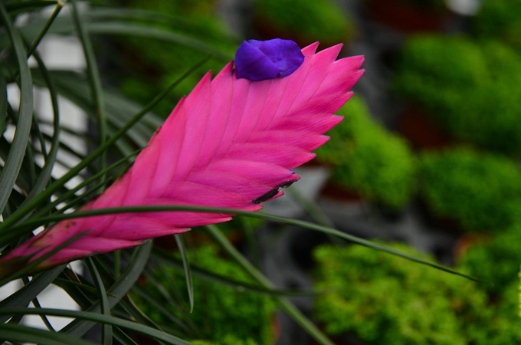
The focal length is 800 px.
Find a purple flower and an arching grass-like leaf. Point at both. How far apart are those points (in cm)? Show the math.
Purple flower: pixel (267, 59), depth ≈ 29.2 cm
Arching grass-like leaf: pixel (185, 268), depth ≈ 34.6 cm
Gap in the image plane ≈ 9.0 cm
Depth gap = 34.6 − 29.2 = 5.4 cm
Distance = √(gap in the image plane² + depth gap²) = √(9.0² + 5.4²) = 10.5 cm
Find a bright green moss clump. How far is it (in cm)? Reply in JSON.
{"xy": [369, 158], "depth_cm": 74.0}
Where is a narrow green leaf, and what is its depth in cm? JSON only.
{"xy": [227, 279], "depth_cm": 39.4}
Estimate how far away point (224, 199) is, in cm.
29.3
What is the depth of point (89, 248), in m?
0.29
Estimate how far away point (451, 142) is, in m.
0.94
